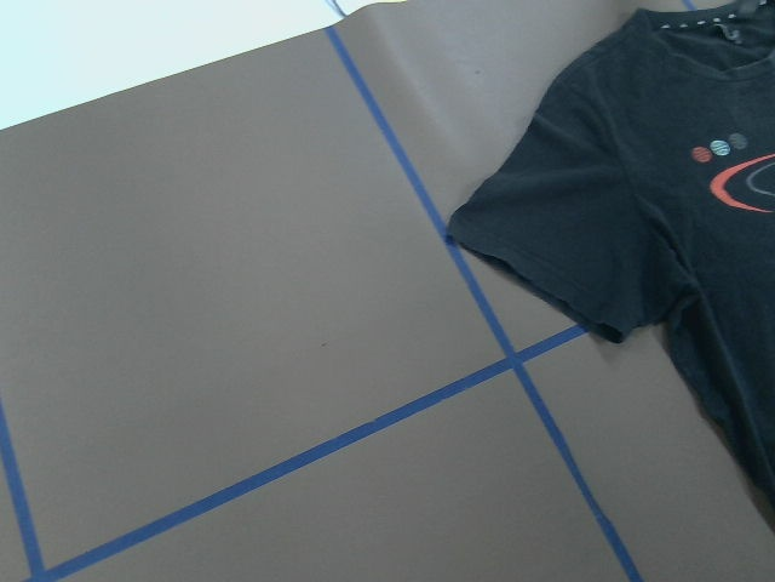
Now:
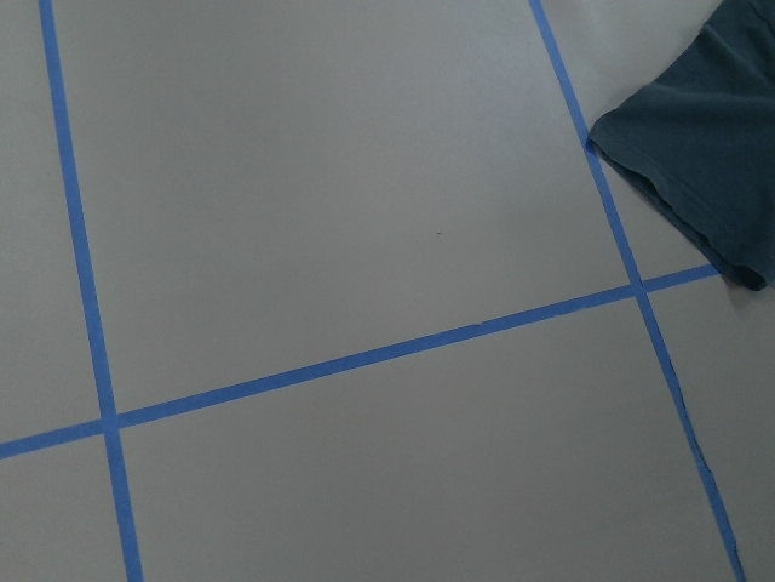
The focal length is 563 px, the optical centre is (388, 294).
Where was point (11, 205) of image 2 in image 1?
out of view
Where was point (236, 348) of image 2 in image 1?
[150, 487]
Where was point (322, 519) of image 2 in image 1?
out of view
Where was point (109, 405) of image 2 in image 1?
[37, 563]
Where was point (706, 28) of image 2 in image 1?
[536, 116]
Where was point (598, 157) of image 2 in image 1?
[459, 248]
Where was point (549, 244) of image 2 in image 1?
[425, 335]
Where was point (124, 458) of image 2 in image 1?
out of view
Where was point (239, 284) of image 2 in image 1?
[146, 426]
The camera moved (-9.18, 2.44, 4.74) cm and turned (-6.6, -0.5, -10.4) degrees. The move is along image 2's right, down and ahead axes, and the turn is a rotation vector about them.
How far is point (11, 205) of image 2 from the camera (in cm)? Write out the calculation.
Same point in image 1: out of view, so can't triangulate
Depth by eye ≈ 40.7 cm
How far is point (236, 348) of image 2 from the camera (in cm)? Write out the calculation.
Same point in image 1: (150, 487)
Lens distortion: small
With the camera's turn undone = (150, 487) rotated by (6.6, 0.5, 10.4) degrees = (138, 373)
Disparity in x = 138 − 236 = -98 px
Pixels from centre = 138 − 388 = -250 px
Depth = (focal length × move right − pixels from centre × move ahead) / disparity = (563 × (-9.18) − (-250) × 4.74) / (-98) = (-5168.34 − (-1185)) / (-98) = -3983.34 / (-98) = 40.6 cm
